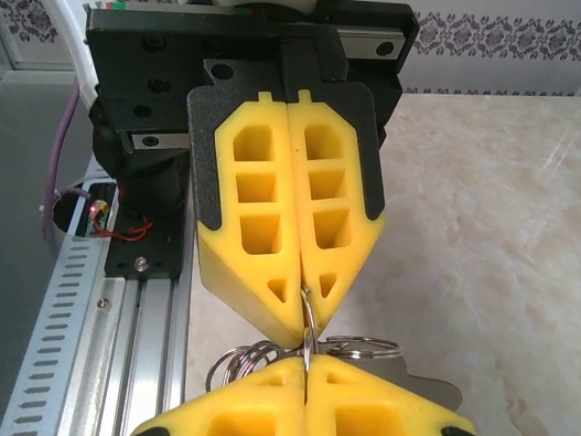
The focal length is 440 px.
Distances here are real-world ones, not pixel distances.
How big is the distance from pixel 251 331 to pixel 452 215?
10.91 inches

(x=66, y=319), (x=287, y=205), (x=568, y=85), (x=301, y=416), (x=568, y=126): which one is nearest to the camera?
(x=301, y=416)

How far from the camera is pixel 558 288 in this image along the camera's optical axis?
0.445 meters

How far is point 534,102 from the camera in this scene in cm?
71.5

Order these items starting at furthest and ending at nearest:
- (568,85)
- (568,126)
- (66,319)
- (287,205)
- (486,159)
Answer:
(568,85) → (568,126) → (486,159) → (66,319) → (287,205)

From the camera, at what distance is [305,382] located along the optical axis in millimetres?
78

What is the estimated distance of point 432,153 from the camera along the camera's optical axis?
0.592 metres

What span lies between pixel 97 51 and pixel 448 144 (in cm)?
56.8

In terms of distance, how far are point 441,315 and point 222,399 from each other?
1.248ft

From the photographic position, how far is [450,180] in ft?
1.819

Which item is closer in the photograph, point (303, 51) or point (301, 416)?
point (301, 416)

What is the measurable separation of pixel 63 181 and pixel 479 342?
0.476 metres

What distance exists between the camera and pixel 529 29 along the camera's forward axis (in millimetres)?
716

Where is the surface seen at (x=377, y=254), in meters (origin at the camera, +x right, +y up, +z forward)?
(0.093, -0.039, 0.461)

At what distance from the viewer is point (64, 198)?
48.5cm

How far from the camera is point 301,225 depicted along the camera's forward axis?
0.366ft

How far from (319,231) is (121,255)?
0.357 meters

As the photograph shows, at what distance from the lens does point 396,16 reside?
0.142 metres

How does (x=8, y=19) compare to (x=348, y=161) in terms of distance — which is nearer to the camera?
(x=348, y=161)

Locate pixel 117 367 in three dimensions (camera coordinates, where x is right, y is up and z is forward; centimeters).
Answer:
(-14.2, -12.2, 36.0)

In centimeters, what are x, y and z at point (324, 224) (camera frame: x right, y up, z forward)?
(0.9, -0.2, 11.7)

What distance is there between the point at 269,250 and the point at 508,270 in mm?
417

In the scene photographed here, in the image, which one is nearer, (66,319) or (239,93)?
(239,93)
